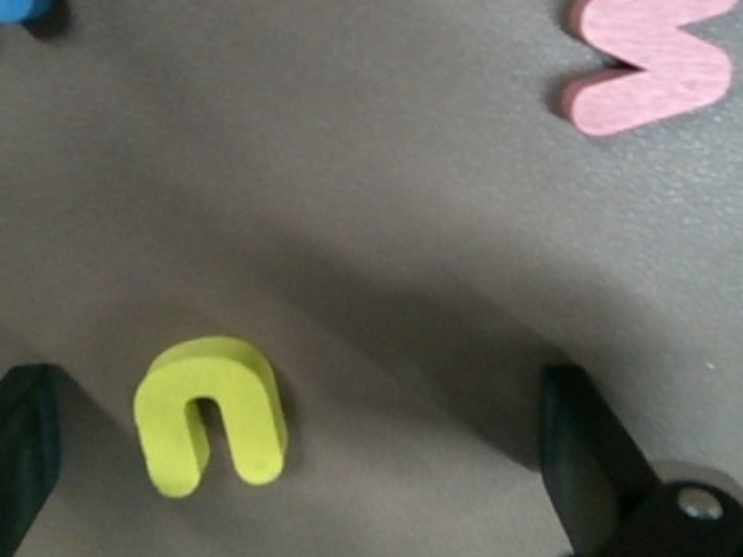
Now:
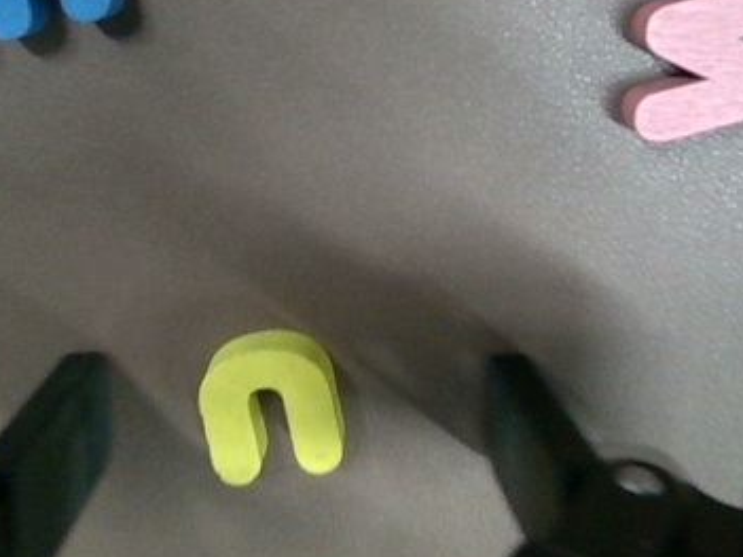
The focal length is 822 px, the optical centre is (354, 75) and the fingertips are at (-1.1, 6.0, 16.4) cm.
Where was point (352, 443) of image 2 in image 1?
[296, 452]
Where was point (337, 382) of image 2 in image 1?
[279, 389]
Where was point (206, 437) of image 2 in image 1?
[143, 448]
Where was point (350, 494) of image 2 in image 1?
[305, 504]
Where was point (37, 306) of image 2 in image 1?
out of view
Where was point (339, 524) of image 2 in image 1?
[302, 533]
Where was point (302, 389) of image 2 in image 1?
[240, 397]
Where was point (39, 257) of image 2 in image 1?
out of view
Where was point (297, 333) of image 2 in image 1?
[236, 340]
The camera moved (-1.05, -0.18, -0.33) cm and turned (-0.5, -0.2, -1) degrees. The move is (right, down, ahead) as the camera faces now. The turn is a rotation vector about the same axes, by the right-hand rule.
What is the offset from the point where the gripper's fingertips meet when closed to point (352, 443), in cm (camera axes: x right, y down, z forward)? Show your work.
Match in image 1: (296, 452)
Lens distortion: small
Corrected for the turn = (296, 452) rotated by (0.5, 0.2, 1) degrees = (293, 442)
Parallax in x = 293 − 352 = -59 px
Pixels from centre = 293 − 354 = -61 px
Depth = (focal length × move right − pixels from centre × move ahead) ÷ parallax = (822 × (-1.05) − (-61) × (-0.33)) ÷ (-59) = (-863.1 − 20.13) ÷ (-59) = -883.23 ÷ (-59) = 15.0 cm
Right of the camera = (x − centre x) × depth ÷ focal length = (352 − 354) × 15.0 ÷ 822 = 0.0 cm
Down from the camera = (y − centre y) × depth ÷ focal length = (443 − 75) × 15.0 ÷ 822 = 6.7 cm
Offset = (right, down, depth) − fingertips = (0.0, 6.7, 15.0) − (-1.1, 6.0, 16.4) = (1.1, 0.7, -1.4) cm
If I closed now, would that point be between the fingertips? yes
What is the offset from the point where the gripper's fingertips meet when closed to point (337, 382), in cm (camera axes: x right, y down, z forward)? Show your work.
Match in image 1: (279, 389)
Lens distortion: small
Corrected for the turn = (279, 389) rotated by (0.5, 0.2, 1) degrees = (277, 379)
Parallax in x = 277 − 337 = -60 px
Pixels from centre = 277 − 354 = -77 px
Depth = (focal length × move right − pixels from centre × move ahead) ÷ parallax = (822 × (-1.05) − (-77) × (-0.33)) ÷ (-60) = (-863.1 − 25.41) ÷ (-60) = -888.51 ÷ (-60) = 14.8 cm
Right of the camera = (x − centre x) × depth ÷ focal length = (337 − 354) × 14.8 ÷ 822 = -0.3 cm
Down from the camera = (y − centre y) × depth ÷ focal length = (382 − 75) × 14.8 ÷ 822 = 5.5 cm
Offset = (right, down, depth) − fingertips = (-0.3, 5.5, 14.8) − (-1.1, 6.0, 16.4) = (0.8, -0.5, -1.6) cm
If I closed now, would that point be between the fingertips? yes
